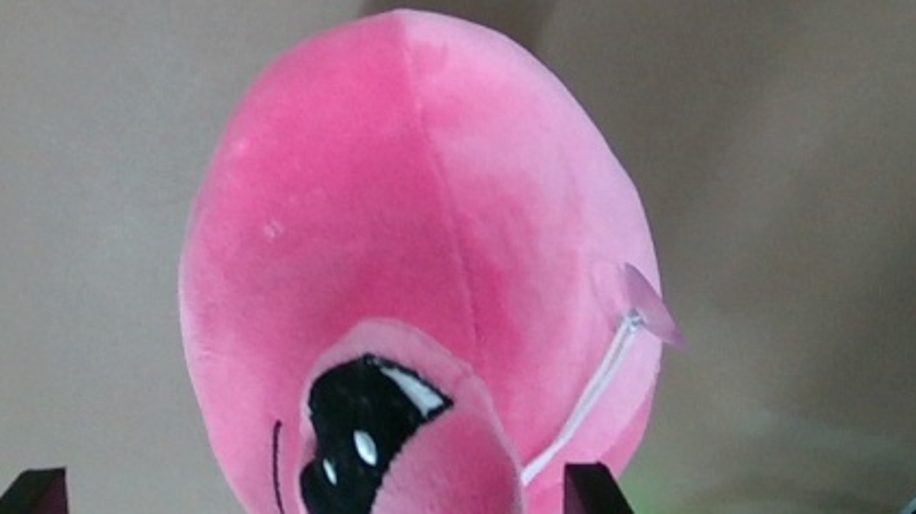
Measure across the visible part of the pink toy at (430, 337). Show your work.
Physical size ≈ 13.5 cm
Endpoints: (210, 443), (648, 233)
Apparent size = sqrt((648 - 210)^2 + (443 - 233)^2) = 486 px
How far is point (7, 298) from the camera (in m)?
0.720
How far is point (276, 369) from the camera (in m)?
0.206
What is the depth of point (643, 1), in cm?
57.1
